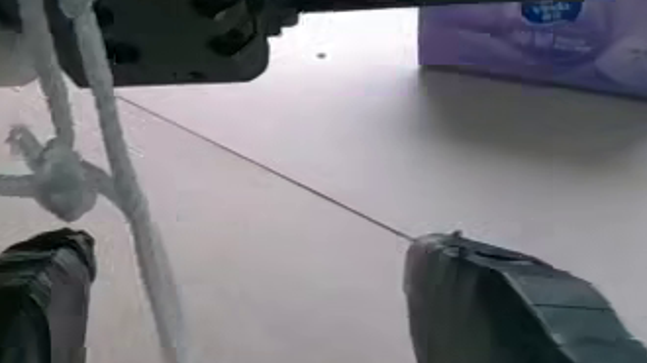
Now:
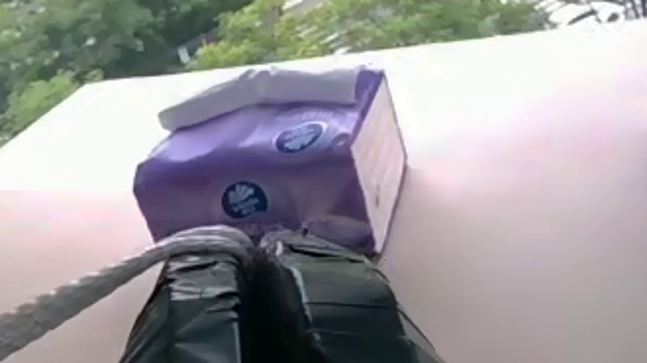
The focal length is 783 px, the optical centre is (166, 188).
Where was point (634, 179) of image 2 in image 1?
out of view
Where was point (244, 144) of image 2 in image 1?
out of view
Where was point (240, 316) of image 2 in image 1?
on the gripper
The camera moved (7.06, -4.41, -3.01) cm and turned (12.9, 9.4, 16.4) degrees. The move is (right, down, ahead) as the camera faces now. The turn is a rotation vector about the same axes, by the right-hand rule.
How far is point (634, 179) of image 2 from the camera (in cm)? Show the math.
In image 1: out of view, so can't triangulate
Estimated depth: about 33.7 cm
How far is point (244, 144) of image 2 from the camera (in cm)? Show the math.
In image 1: out of view, so can't triangulate
Estimated depth: about 36.6 cm
